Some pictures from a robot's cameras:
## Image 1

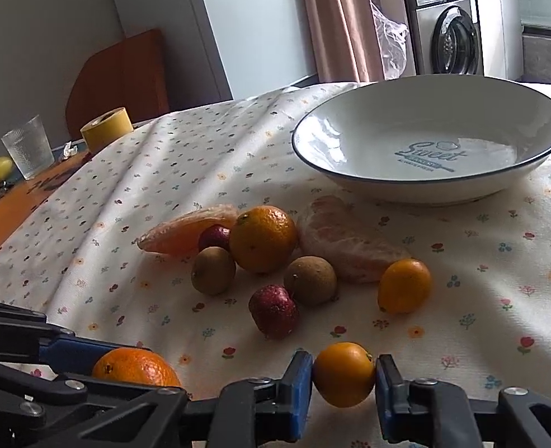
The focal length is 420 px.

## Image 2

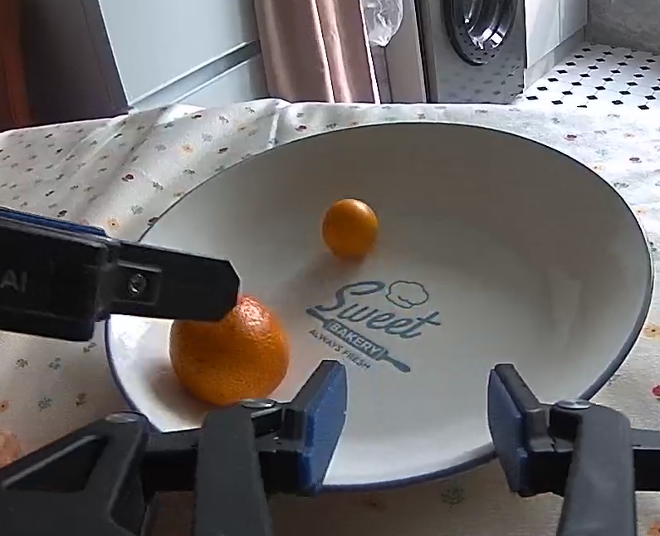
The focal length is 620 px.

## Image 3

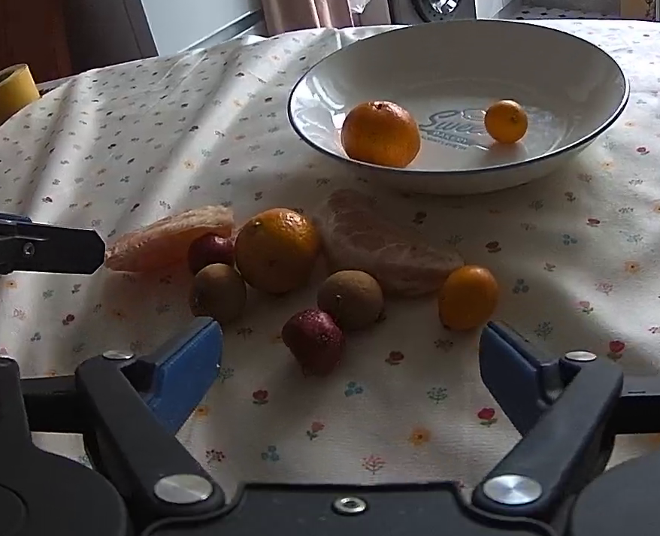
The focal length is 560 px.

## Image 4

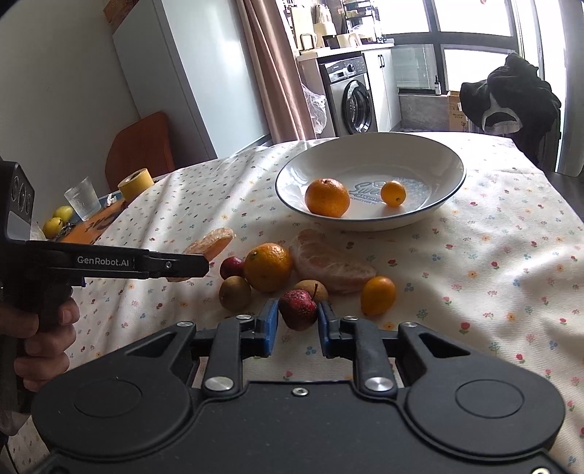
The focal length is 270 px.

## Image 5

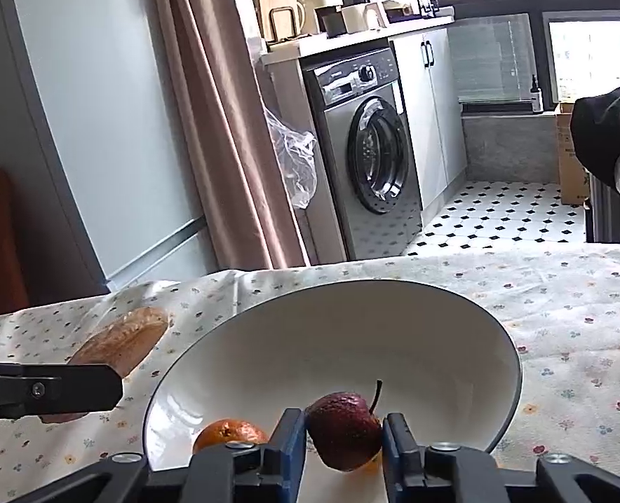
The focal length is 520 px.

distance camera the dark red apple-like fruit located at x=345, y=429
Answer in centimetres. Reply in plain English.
The depth of the dark red apple-like fruit located at x=345, y=429 is 12.2 centimeters.
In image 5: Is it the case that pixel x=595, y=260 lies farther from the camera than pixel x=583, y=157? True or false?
false
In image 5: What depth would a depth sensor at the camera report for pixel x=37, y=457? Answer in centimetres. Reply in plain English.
In camera coordinates, pixel x=37, y=457 has a depth of 31.3 centimeters.
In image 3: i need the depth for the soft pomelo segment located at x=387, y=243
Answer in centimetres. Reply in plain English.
The image puts the soft pomelo segment located at x=387, y=243 at a depth of 24.5 centimeters.
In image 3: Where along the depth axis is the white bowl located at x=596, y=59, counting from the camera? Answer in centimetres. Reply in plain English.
The camera is separated from the white bowl located at x=596, y=59 by 30.9 centimeters.
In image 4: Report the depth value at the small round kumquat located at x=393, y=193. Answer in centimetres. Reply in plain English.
The small round kumquat located at x=393, y=193 has a depth from the camera of 25.0 centimeters.
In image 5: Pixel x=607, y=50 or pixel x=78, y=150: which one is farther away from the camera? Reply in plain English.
Between pixel x=607, y=50 and pixel x=78, y=150, the more distant from the lens is pixel x=607, y=50.
